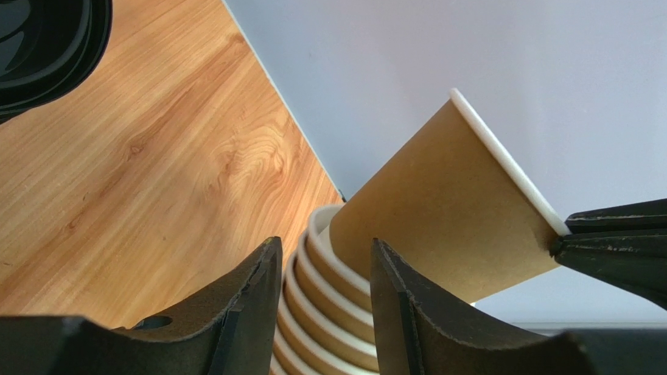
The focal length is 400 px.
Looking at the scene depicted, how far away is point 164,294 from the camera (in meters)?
0.215

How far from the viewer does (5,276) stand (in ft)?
0.500

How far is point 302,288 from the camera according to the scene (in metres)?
0.175

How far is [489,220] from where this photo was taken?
136 millimetres

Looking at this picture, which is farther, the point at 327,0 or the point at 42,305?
the point at 327,0

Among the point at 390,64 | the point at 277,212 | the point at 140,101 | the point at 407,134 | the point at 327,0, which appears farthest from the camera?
the point at 407,134

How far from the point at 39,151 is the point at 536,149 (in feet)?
1.342

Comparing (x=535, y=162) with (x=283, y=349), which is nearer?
(x=283, y=349)

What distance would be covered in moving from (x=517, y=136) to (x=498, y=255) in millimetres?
294

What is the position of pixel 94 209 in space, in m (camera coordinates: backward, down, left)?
(-0.189, 0.011, 0.116)

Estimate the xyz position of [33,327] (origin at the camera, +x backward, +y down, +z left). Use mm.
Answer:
(-32, 12, 25)

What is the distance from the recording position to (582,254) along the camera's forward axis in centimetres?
12.3

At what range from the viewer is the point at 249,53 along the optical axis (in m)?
0.321

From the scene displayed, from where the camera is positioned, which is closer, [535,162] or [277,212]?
[277,212]

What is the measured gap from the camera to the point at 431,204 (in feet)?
0.477

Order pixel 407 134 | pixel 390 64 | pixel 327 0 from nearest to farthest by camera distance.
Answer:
pixel 327 0, pixel 390 64, pixel 407 134

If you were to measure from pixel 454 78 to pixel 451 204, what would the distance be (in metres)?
0.260

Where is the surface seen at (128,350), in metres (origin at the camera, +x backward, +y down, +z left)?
(-0.040, 0.017, 0.021)

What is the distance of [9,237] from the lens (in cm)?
15.6

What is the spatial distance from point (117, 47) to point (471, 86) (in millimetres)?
291

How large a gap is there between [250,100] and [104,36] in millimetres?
185

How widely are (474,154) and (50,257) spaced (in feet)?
0.589

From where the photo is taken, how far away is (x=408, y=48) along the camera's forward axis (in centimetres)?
35.7
